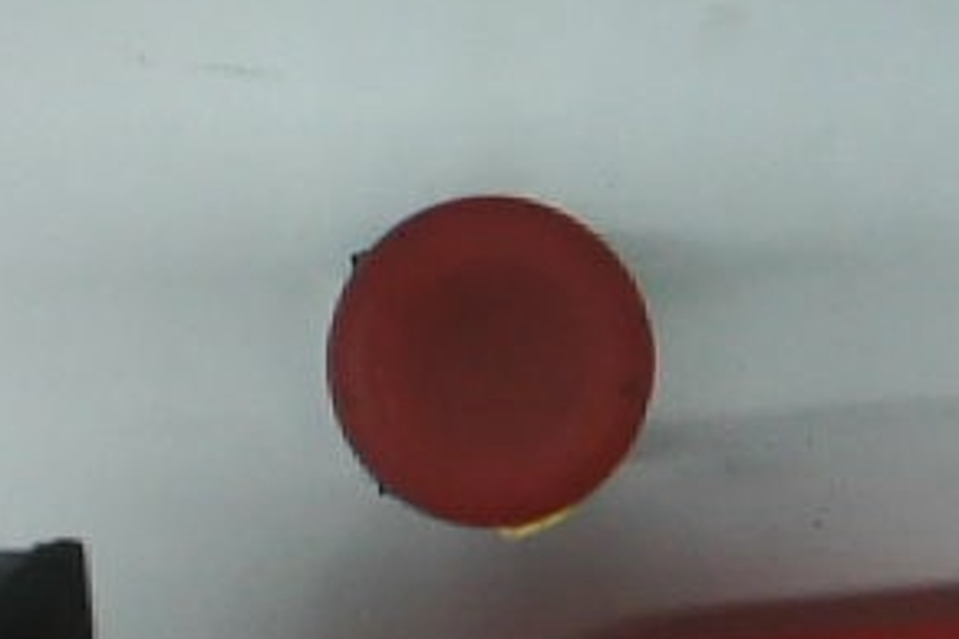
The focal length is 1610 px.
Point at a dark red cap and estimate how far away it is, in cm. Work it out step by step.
Location: (489, 354)
Opposite edges: (492, 199), (492, 525)
Apparent size = 525 - 199 = 326 px
Physical size ~ 3.9 cm
Depth = focal length * physical size / apparent size = 1610 * 3.9 / 326 = 19.3 cm
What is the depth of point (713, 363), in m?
0.270
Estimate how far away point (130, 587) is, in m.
0.255
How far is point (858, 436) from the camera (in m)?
0.270
